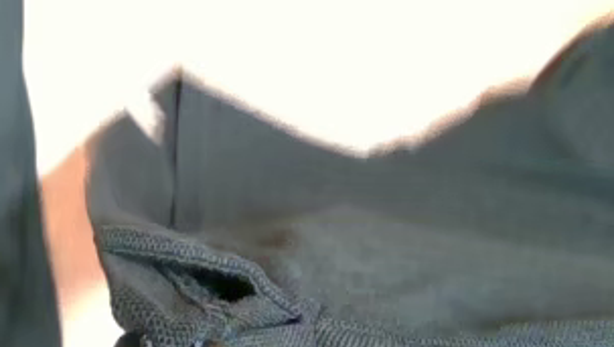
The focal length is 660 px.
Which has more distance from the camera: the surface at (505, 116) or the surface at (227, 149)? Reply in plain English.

That's the surface at (505, 116).

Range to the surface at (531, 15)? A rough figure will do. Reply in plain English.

That's 0.55 meters.

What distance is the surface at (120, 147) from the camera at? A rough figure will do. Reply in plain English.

The camera is 0.43 meters from the surface at (120, 147).

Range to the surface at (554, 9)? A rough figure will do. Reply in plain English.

I'd estimate 0.56 meters.

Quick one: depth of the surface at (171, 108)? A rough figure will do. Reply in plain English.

The surface at (171, 108) sits about 0.45 meters away.

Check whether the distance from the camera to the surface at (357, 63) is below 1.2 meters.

Yes.

